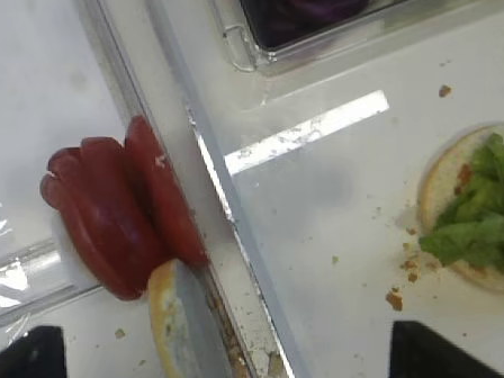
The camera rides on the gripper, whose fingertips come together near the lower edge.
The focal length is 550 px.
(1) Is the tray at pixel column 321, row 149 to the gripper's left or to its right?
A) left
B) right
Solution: B) right
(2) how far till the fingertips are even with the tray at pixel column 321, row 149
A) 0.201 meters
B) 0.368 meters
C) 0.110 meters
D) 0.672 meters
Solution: A) 0.201 meters
